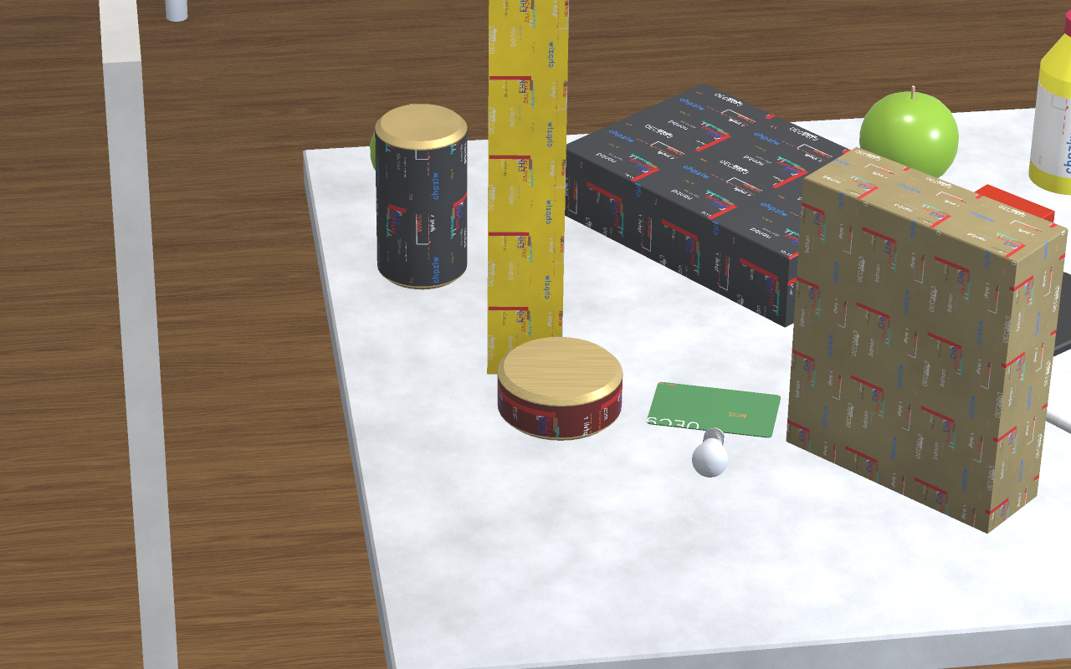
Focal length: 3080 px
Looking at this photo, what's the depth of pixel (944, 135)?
2.35 m.
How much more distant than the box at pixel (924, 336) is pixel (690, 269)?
0.30 m.
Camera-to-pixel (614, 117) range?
3.79 m.
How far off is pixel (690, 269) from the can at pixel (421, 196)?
0.21 m.
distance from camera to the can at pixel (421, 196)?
2.20 m.
